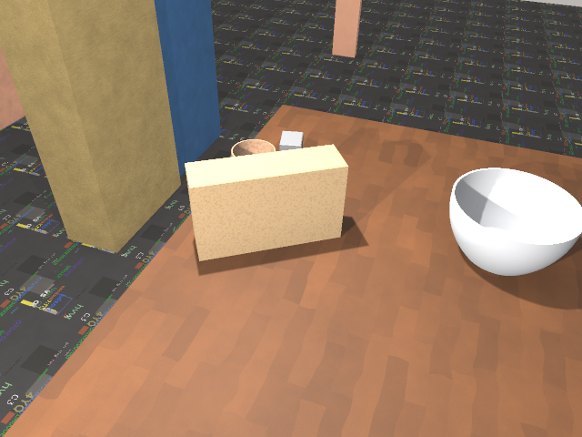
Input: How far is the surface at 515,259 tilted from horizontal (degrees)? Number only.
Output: 77
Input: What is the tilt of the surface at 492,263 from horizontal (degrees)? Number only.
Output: 64
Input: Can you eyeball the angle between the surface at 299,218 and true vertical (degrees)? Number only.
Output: 0
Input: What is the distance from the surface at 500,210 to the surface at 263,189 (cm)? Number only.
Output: 24.9
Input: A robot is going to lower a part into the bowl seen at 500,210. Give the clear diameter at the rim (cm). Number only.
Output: 10.8
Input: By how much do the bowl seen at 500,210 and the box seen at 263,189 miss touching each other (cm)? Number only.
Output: 9.6
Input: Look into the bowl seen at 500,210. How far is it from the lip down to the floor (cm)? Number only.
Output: 5.6
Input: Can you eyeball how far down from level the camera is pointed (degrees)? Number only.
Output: 39
